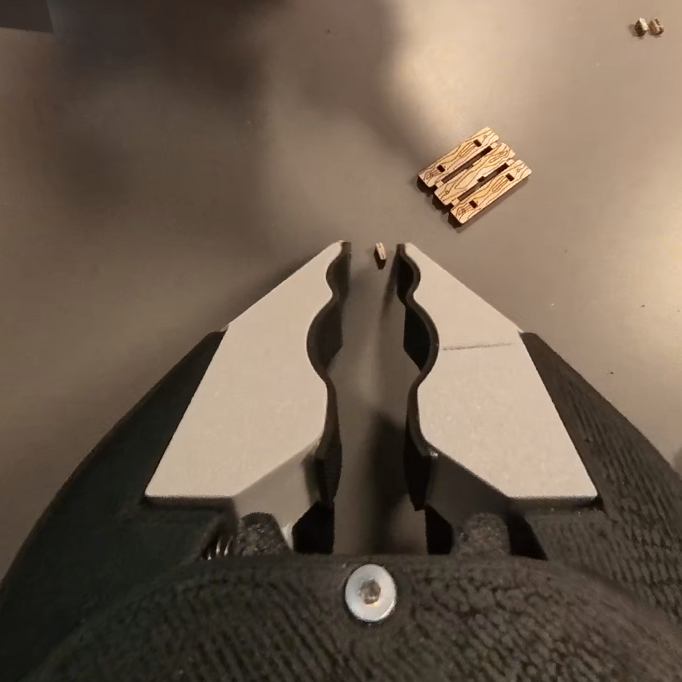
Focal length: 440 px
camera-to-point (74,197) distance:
16.1 cm
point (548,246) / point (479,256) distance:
2.6 cm
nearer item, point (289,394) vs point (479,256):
Point (289,394)
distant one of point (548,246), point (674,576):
Point (548,246)
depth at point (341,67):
16.6 cm
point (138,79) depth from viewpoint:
16.9 cm
